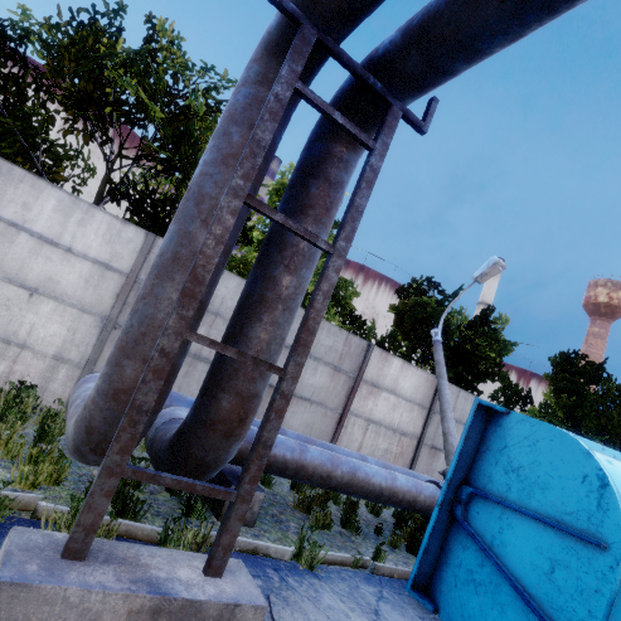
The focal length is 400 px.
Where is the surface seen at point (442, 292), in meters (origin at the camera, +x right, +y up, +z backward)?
(6.02, 0.82, -18.82)

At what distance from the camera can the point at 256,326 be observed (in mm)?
3623

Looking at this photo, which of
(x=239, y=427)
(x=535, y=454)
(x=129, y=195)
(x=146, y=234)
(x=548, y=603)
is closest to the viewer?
(x=239, y=427)

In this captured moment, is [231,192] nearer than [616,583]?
Yes

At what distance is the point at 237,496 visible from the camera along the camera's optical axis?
119 inches

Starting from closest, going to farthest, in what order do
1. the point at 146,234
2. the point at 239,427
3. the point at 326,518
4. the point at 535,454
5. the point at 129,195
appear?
the point at 239,427 < the point at 535,454 < the point at 326,518 < the point at 146,234 < the point at 129,195

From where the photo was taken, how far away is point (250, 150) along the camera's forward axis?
2983mm

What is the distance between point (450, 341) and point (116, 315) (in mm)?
13729

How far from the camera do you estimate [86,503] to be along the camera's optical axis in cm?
251

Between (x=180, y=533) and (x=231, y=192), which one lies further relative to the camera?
(x=180, y=533)

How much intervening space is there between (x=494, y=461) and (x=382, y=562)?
2.50 meters

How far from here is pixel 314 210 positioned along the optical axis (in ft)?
12.6

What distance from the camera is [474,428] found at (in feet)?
19.1

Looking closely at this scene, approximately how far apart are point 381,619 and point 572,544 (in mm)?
2250

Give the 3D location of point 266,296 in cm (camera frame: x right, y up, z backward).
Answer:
(-41, 13, -367)

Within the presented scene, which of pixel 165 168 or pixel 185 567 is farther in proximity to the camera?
pixel 165 168

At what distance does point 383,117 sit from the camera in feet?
12.0

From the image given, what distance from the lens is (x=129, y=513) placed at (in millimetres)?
4474

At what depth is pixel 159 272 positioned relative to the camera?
10.7ft

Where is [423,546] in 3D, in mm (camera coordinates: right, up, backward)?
(1537, -3224, -5605)

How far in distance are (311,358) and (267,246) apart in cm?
594

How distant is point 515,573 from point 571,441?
5.19ft

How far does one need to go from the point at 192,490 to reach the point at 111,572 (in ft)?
2.18
